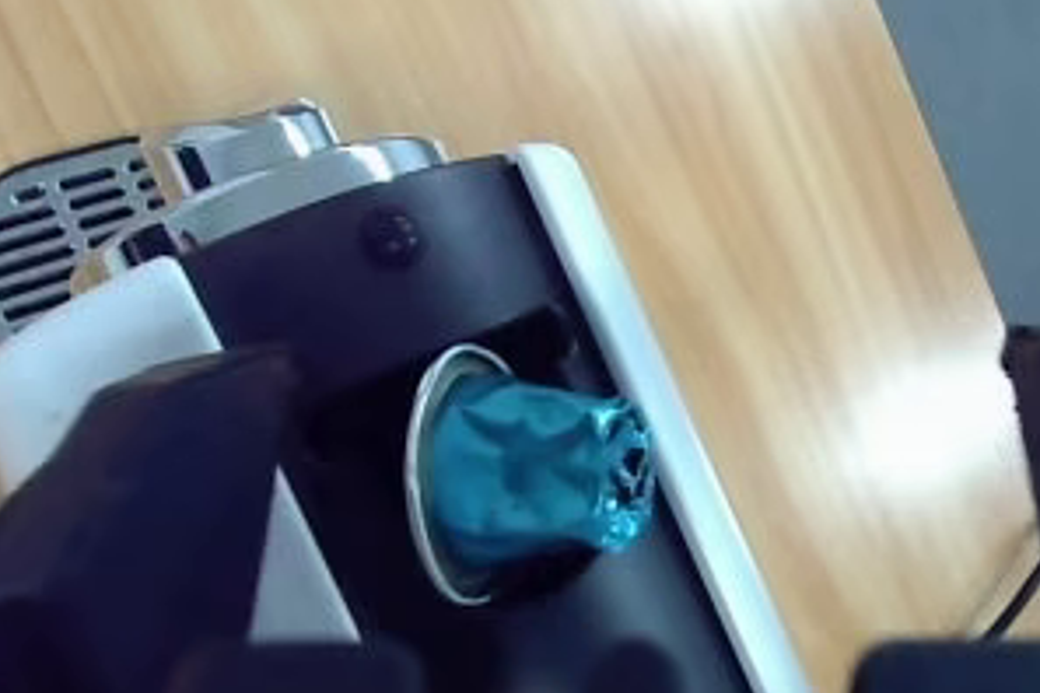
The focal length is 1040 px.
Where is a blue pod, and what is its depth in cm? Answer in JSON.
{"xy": [527, 488], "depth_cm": 13.6}
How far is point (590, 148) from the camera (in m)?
0.419
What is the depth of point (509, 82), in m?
0.406
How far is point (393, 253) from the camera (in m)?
0.139
